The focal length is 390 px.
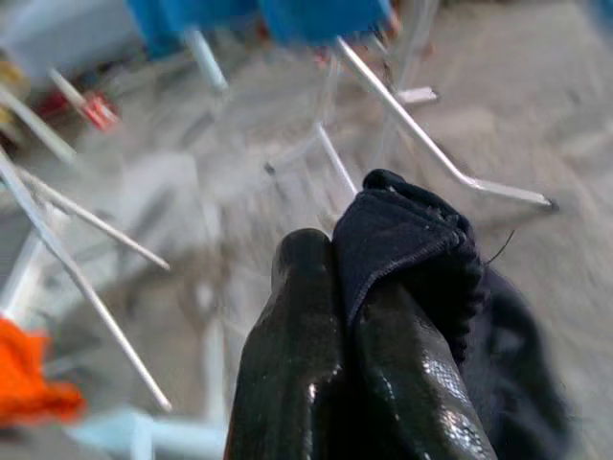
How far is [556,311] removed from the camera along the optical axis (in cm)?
78.2

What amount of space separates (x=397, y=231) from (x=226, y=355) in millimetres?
922

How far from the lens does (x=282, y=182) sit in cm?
123.4

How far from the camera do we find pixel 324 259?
0.257ft

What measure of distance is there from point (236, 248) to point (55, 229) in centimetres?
45.4

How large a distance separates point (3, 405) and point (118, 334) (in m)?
0.49

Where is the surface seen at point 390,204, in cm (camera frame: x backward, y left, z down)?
(-8.8, -1.8, -0.5)

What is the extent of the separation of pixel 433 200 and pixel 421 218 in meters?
0.01

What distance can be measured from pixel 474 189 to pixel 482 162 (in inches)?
8.38

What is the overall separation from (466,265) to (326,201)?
1.06m

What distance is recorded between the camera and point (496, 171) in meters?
1.01

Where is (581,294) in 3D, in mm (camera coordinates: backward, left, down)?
(-786, -553, 136)

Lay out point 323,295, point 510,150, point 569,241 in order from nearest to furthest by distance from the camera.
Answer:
1. point 323,295
2. point 569,241
3. point 510,150

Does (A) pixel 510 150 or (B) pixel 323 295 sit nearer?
(B) pixel 323 295

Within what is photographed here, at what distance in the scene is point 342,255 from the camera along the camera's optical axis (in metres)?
0.08

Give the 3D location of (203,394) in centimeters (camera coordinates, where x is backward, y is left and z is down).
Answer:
(-87.9, 24.3, 37.8)

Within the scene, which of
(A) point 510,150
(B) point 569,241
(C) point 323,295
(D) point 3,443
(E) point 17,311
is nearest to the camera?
(C) point 323,295

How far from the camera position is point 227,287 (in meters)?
1.04

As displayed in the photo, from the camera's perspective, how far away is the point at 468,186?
0.87 metres

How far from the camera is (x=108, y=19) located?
12.39 inches

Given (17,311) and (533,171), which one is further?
(533,171)

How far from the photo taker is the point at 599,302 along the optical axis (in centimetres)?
77.0
